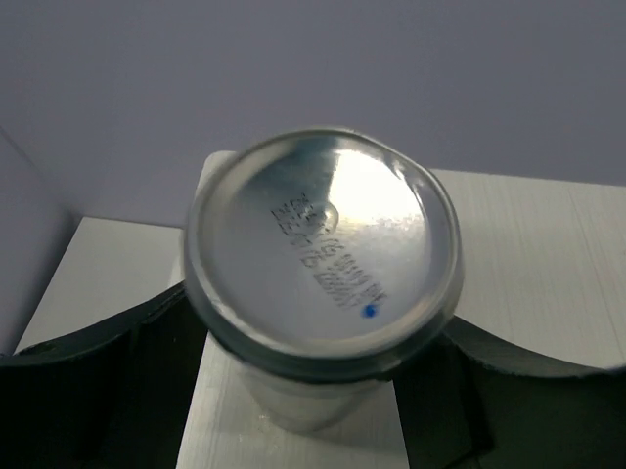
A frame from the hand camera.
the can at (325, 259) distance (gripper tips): 2.5 inches
